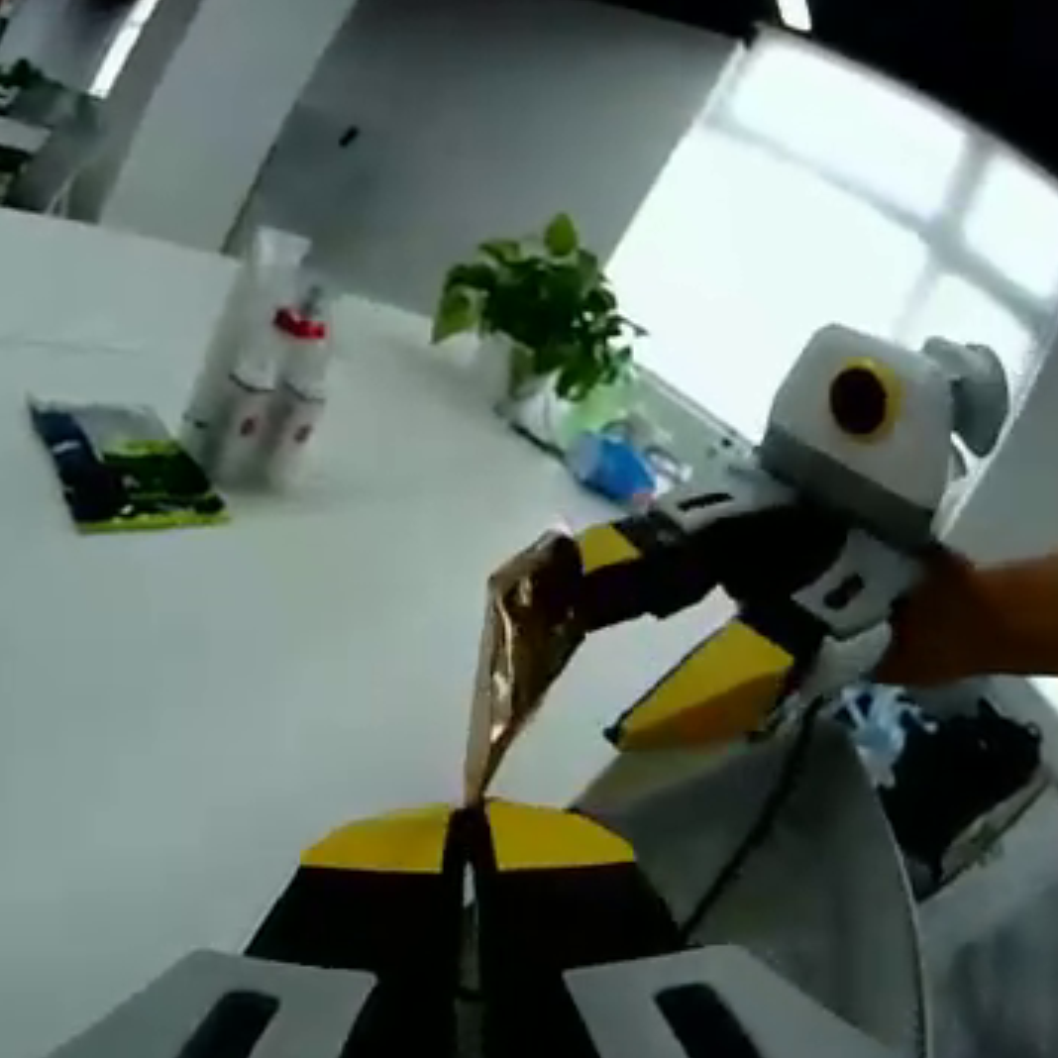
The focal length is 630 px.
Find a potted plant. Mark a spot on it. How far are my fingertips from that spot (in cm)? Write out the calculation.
Where the fingertips would meet: at (442, 760), depth ≈ 12.4 cm
Potted plant: at (539, 295), depth ≈ 105.1 cm
Ahead = object depth - fingertip depth = 105.1 - 12.4 = 92.7 cm
Right of the fingertips ≈ 15.0 cm
Down from the fingertips ≈ -43.9 cm
Straight-line distance = sqrt(ahead^2 + right^2 + down^2) = sqrt(92.7^2 + 15.0^2 + (-43.9)^2) = 103.7 cm
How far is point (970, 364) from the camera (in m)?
0.158
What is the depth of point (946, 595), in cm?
20.1
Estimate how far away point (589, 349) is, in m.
1.117
